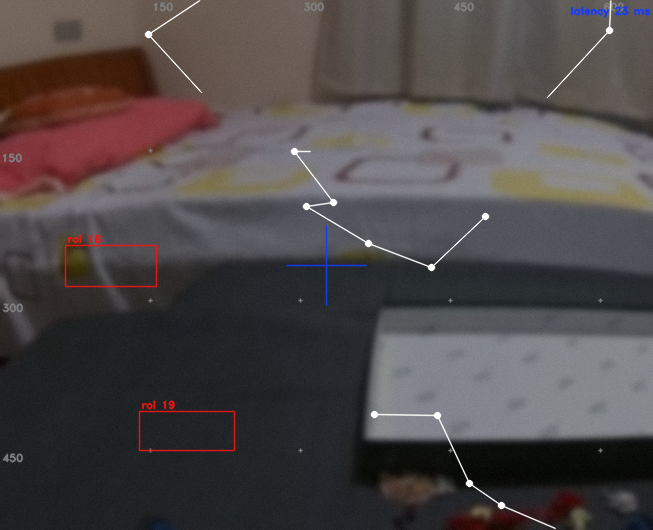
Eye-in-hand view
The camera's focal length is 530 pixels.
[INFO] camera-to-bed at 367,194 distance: 0.816 m
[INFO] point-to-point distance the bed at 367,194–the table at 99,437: 0.536 m
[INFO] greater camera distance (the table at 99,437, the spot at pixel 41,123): The spot at pixel 41,123
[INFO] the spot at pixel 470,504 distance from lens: 0.322 m
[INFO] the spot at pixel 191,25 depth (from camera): 2.202 m
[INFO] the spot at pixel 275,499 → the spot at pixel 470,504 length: 0.136 m
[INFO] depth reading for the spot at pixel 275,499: 0.345 m
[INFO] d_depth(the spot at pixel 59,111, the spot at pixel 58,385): 0.854 m
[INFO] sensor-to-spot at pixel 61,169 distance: 1.185 m
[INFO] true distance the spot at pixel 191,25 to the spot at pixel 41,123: 1.094 m
